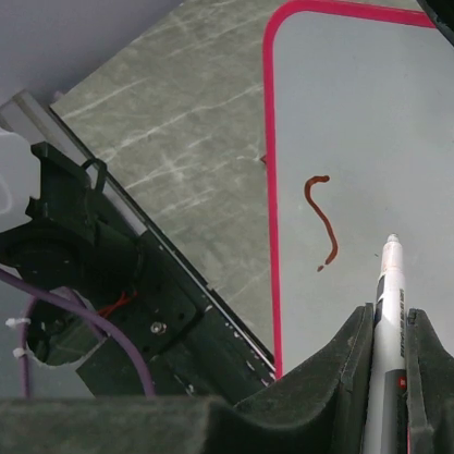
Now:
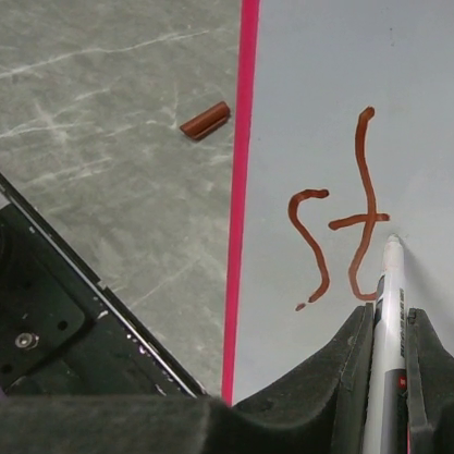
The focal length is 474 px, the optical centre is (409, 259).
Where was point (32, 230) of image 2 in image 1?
[161, 247]
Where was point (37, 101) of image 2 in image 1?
[163, 152]
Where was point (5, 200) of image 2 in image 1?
[144, 227]
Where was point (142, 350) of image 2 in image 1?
[236, 334]
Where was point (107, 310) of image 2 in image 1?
[212, 305]
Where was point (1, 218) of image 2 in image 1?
[141, 240]
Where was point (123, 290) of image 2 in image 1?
[223, 289]
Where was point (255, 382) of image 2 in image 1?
[297, 342]
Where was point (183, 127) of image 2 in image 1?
[263, 159]
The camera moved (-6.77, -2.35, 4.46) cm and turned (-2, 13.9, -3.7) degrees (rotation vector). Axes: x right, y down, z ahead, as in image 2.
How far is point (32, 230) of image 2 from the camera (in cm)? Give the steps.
Same point in image 1: (161, 247)
Lens distortion: too large to triangulate
Depth ≈ 34.3 cm
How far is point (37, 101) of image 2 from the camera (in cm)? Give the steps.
Same point in image 1: (163, 152)
Lens distortion: too large to triangulate
Depth ≈ 38.0 cm
